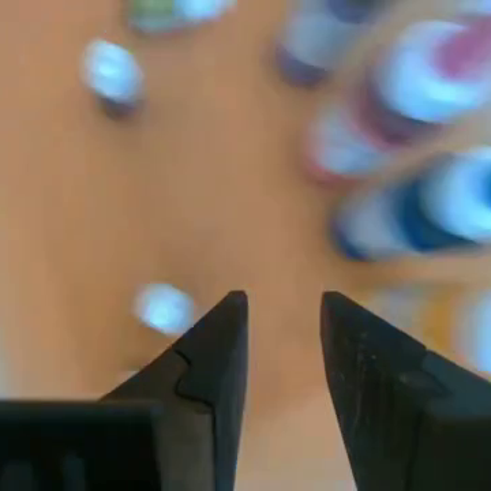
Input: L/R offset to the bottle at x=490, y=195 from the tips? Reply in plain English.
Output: 0.064 metres to the right, roughly.
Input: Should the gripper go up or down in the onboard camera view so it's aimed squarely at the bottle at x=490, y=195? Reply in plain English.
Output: It has to go up to point at the bottle at x=490, y=195.
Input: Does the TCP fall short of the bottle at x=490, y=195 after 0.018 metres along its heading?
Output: yes
